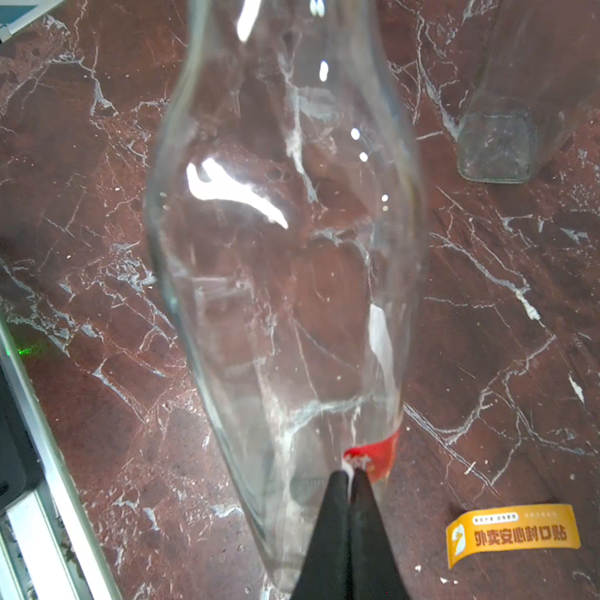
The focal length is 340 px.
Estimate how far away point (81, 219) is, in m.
0.26
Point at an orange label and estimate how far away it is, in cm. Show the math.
Pixel: (535, 526)
Edges: (446, 541), (575, 522)
Size in pixels = sqrt((575 - 446)^2 + (541 - 522)^2) = 130 px
True size: about 7.4 cm
Distance = focal length * true size / size in pixels = 340 * 7.4 / 130 = 19.4 cm
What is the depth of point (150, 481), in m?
0.22
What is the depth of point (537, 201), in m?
0.23
